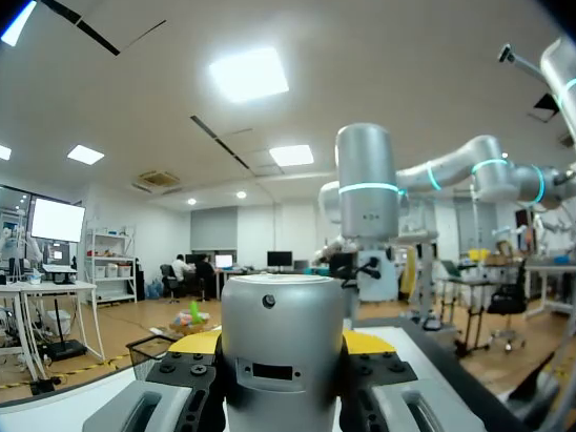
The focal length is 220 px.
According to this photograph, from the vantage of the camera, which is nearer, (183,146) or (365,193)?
(365,193)

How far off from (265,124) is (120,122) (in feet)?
6.287

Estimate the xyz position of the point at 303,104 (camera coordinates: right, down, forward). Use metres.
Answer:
(0.173, -1.267, 2.298)

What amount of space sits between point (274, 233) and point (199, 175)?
224.4 centimetres

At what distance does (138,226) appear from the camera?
439.8 centimetres

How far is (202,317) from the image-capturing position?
2438 mm

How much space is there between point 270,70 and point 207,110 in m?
0.971

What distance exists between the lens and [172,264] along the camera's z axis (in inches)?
188.45

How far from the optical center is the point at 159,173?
370.6 cm

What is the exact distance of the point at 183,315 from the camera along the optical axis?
2.255 metres

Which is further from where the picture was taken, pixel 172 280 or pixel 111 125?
pixel 172 280

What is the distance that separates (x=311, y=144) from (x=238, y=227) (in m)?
3.031

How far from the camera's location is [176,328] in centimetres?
216.9

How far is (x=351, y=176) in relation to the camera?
0.326 meters

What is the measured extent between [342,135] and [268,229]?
16.417 feet

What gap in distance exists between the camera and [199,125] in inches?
98.71

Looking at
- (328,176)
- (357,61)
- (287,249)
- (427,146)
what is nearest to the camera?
(357,61)

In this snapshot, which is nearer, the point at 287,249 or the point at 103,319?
the point at 103,319

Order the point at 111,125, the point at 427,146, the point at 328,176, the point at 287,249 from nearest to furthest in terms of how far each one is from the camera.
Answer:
the point at 111,125, the point at 427,146, the point at 328,176, the point at 287,249

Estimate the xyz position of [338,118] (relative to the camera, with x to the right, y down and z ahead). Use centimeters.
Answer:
(62.9, -122.7, 254.1)

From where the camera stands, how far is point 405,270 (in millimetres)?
3980

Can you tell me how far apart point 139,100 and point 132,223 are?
3.470 metres

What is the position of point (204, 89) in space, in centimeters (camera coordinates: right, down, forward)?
(-84.5, -132.2, 192.0)
